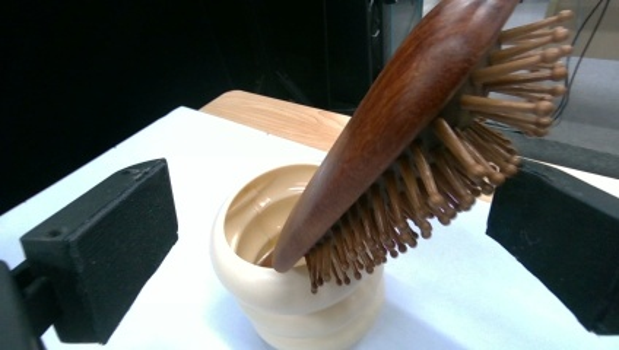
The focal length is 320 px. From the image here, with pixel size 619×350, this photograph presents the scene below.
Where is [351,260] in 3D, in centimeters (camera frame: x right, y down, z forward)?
(1.4, 2.9, 10.9)

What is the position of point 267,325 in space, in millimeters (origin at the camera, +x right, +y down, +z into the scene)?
(-25, 91, 190)

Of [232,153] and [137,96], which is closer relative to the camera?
[232,153]

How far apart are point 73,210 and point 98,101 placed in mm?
1156

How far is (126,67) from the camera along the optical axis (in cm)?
102.7

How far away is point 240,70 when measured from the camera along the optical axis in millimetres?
1358

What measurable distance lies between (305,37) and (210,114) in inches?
33.73

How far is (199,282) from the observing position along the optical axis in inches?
10.71

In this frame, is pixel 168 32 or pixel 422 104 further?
pixel 168 32

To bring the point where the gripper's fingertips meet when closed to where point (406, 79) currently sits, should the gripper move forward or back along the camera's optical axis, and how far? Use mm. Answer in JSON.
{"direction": "back", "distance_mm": 40}

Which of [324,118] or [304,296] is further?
[324,118]

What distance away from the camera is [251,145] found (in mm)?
411

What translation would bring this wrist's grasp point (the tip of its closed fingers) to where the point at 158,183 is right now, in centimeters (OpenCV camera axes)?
(-4.7, -0.4, -3.3)

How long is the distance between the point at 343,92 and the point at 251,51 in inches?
17.76

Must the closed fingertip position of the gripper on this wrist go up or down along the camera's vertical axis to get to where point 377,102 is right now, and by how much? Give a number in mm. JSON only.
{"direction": "up", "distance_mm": 24}

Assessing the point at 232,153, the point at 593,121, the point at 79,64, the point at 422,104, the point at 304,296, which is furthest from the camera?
the point at 593,121

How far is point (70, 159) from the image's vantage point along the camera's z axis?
40.18 inches

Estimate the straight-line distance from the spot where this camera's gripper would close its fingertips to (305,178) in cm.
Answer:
10.2

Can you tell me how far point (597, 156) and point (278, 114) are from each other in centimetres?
131.5

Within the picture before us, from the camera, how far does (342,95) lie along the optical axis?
1.49 meters

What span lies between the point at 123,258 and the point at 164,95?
122.7 centimetres

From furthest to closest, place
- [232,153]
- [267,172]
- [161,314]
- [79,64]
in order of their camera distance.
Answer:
1. [79,64]
2. [232,153]
3. [161,314]
4. [267,172]

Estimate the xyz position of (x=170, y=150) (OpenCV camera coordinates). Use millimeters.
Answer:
(-190, -32, 433)

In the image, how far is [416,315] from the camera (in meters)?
0.22

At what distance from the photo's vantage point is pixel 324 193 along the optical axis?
3.07 inches

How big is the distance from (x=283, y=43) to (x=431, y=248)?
124.0cm

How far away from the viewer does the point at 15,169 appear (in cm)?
93.3
